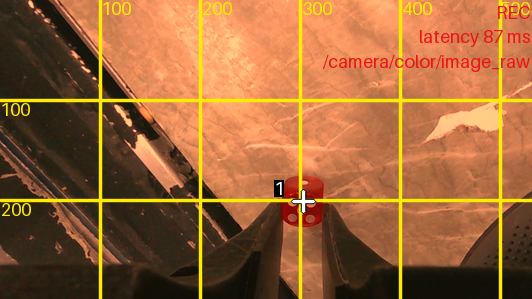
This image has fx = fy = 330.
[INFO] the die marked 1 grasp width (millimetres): 18
